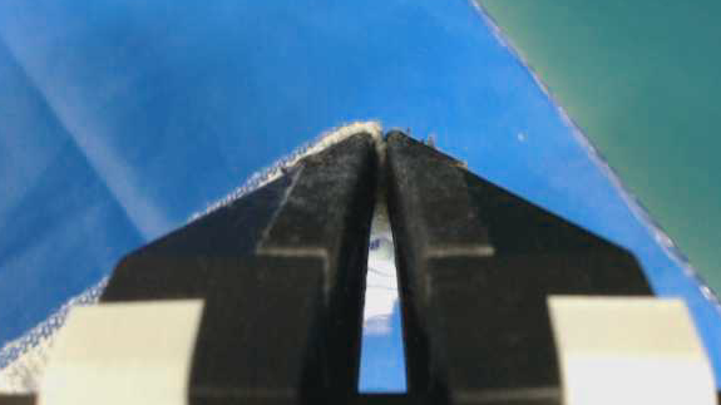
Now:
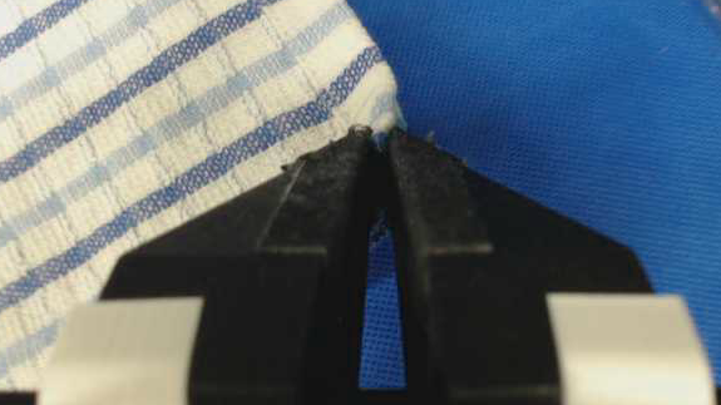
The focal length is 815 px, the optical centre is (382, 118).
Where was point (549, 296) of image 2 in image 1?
on the gripper
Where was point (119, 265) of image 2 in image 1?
on the gripper
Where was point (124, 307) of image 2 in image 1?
on the gripper
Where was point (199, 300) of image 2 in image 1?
on the gripper
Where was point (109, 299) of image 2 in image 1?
on the gripper
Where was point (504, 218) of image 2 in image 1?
on the gripper
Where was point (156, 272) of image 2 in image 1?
on the gripper
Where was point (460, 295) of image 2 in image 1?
on the gripper
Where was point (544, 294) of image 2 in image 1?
on the gripper
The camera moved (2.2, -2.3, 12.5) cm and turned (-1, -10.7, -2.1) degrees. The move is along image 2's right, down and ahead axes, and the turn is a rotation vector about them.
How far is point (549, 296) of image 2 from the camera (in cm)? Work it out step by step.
Same point in image 1: it moves with the camera, so can't triangulate
Depth by eye ≈ 7.9 cm
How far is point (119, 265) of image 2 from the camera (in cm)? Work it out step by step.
Same point in image 1: it moves with the camera, so can't triangulate
Depth by eye ≈ 8.4 cm
